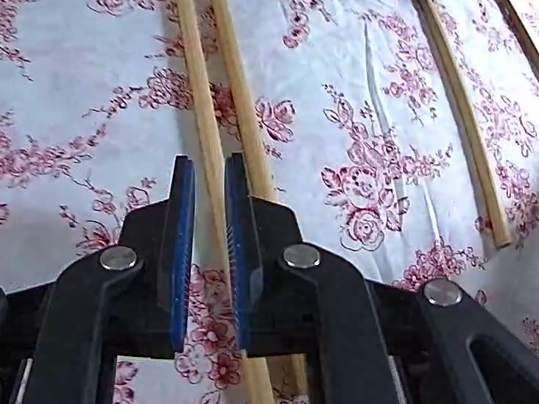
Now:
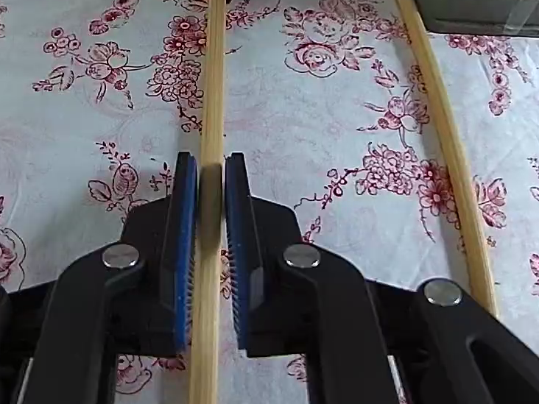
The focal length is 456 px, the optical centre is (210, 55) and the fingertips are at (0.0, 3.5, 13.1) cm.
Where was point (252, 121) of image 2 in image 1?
[54, 50]
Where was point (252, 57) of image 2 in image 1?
[61, 1]
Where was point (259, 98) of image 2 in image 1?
[62, 33]
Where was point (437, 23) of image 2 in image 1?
out of view
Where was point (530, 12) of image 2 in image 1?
out of view
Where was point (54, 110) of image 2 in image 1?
out of view
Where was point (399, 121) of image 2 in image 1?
[186, 50]
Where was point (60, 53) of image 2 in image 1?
out of view
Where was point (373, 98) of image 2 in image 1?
[163, 31]
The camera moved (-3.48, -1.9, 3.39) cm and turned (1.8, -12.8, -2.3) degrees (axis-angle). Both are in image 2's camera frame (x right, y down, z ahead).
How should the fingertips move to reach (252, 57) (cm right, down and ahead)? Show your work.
Match in image 1: (61, 1)
Lens distortion: too large to triangulate
Depth ≈ 16.0 cm
Right of the camera = (x - centre x) · depth / focal length = (252 - 210) · 16.0 / 456 = 1.5 cm
Down from the camera = (y - centre y) · depth / focal length = (57 - 55) · 16.0 / 456 = 0.1 cm
Offset = (right, down, depth) - fingertips = (1.5, 0.1, 16.0) - (0.0, 3.5, 13.1) = (1.5, -3.4, 2.9) cm
If I closed now, would that point be between the fingertips? no
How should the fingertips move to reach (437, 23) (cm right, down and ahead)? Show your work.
Match in image 1: out of view, so can't triangulate
Depth ≈ 18.0 cm
Right of the camera ≈ 9.9 cm
Down from the camera ≈ -1.4 cm
Offset = (right, down, depth) - fingertips = (9.9, -1.4, 18.0) - (0.0, 3.5, 13.1) = (9.9, -4.9, 4.9) cm
If I closed now, would that point be between the fingertips? no
